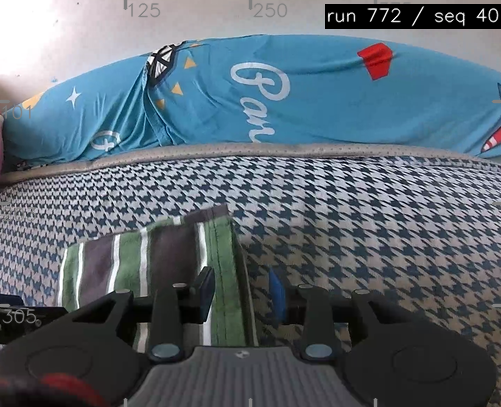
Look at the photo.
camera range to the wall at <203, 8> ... 36.7 cm
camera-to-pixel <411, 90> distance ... 31.3 cm
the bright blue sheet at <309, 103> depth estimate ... 34.8 cm
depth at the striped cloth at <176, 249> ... 19.5 cm
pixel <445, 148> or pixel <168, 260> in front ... pixel <168, 260>
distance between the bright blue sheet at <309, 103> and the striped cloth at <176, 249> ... 27.4 cm
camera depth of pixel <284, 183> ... 30.6 cm
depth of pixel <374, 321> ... 6.5 cm
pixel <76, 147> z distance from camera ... 43.3 cm
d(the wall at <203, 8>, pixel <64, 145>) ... 38.9 cm
